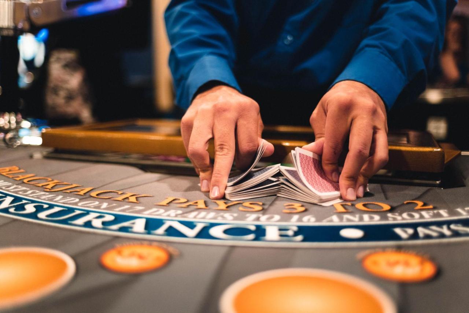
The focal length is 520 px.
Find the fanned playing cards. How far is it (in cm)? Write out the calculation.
Position in the image: (285, 181)
Endpoints: (228, 181), (338, 182)
Span in pixels = √((338 - 228)² + (182 - 181)²) = 110 px
Real span ≈ 13.0 cm
Depth = focal length · real span / span in pixels = 520 · 13.0 / 110 = 61.5 cm
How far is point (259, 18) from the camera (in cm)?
87.8
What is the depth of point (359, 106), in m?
0.60
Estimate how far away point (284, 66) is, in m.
0.90
